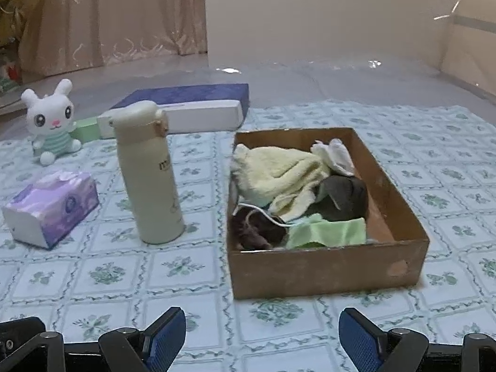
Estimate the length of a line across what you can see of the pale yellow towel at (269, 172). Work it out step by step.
Real size ~ 12.5 cm
Opposite edges: (234, 153), (315, 196)
Size in the image = sqrt((315 - 234)**2 + (196 - 153)**2) = 92 px
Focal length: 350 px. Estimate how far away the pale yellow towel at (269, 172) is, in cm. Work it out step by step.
Distance = focal length * real size / size in the image = 350 * 12.5 / 92 = 47.6 cm
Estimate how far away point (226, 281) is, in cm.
39.6
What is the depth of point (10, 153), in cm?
78.0
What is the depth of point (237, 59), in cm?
149.6
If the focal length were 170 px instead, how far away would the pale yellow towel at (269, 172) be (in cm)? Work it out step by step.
Distance = focal length * real size / size in the image = 170 * 12.5 / 92 = 23.1 cm
